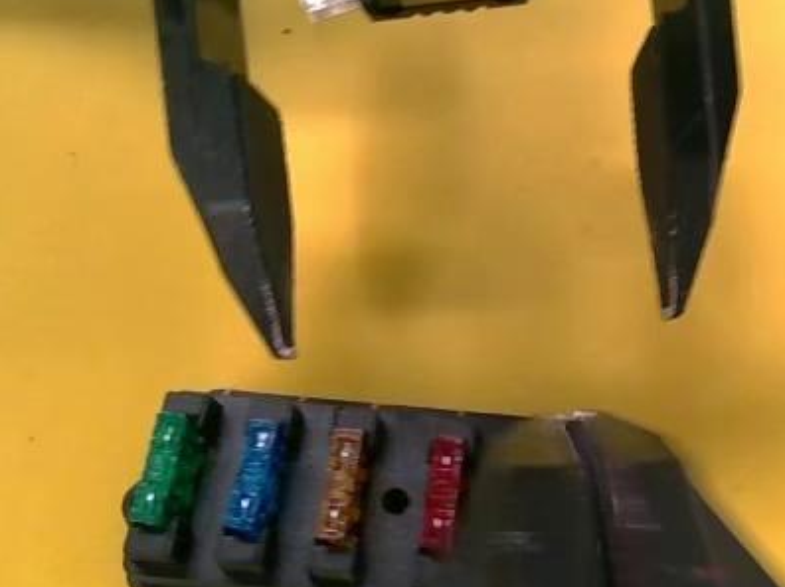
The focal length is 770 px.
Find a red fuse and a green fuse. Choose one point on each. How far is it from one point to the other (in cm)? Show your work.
Red fuse: at (447, 453), depth: about 13.1 cm
Green fuse: at (174, 457), depth: about 12.8 cm
Offset in the image plane: about 4.6 cm
Depth offset = 13.1 - 12.8 = 0.3 cm
Total distance = sqrt(offset in the image plane^2 + depth offset^2) = sqrt(4.6^2 + 0.3^2) = 4.6 cm
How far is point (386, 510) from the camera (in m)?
0.132
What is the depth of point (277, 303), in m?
0.143
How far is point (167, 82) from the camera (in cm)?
13.4
